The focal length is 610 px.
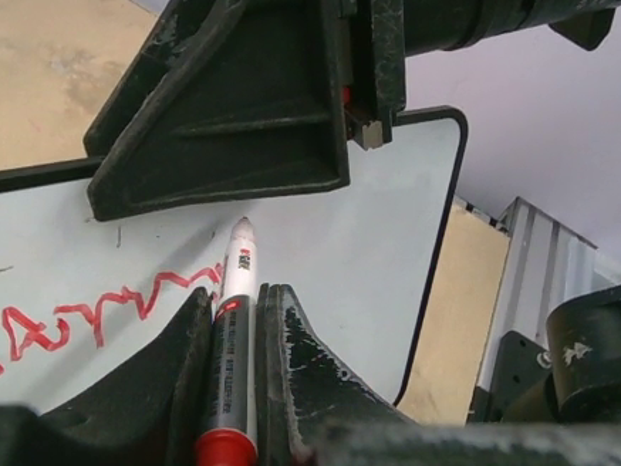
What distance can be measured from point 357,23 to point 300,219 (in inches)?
4.66

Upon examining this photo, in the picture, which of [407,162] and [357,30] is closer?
[357,30]

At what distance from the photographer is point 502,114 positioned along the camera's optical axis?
0.629m

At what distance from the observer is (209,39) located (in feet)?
0.528

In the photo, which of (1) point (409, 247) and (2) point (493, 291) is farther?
(2) point (493, 291)

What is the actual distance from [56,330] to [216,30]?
0.124m

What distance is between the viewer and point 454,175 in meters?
0.341

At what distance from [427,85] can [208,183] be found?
49.7 centimetres

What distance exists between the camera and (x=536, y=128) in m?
0.625

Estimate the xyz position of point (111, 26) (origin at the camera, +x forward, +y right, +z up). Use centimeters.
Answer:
(60.3, -20.4, 21.2)

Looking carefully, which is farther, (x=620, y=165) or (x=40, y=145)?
(x=620, y=165)

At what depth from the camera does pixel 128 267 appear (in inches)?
8.84

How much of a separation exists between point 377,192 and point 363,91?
0.396ft

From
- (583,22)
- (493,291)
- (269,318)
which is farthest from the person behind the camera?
(493,291)

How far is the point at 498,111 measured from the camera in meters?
0.628

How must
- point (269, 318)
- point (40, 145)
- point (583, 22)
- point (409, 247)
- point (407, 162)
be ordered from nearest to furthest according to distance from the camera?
point (269, 318) → point (583, 22) → point (407, 162) → point (409, 247) → point (40, 145)

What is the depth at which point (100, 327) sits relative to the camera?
22.8cm

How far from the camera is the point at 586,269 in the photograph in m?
0.644

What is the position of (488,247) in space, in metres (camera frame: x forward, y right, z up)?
(0.614, 0.174, -0.014)

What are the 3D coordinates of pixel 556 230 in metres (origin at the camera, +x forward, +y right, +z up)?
(0.669, 0.263, 0.003)

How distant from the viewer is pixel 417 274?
360 mm

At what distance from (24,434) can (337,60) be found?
5.93 inches

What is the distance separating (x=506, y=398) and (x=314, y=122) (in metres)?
0.367
